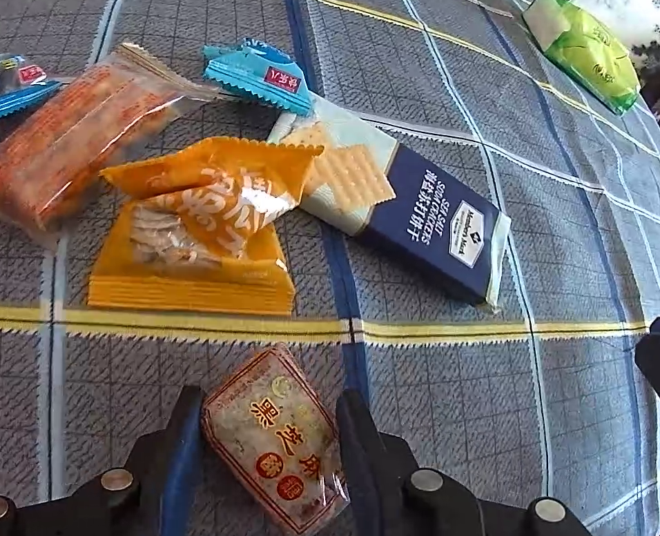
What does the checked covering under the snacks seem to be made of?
It seems to be made of woven fabric.

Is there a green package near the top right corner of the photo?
Yes, there is a green package near the top right corner.

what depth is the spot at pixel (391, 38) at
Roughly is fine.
approximately 248 mm

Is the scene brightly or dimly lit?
Brightly lit

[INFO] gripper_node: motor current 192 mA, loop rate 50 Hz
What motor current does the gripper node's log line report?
The log line reports a motor current of 192 mA.

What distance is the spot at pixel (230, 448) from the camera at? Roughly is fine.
approximately 101 mm

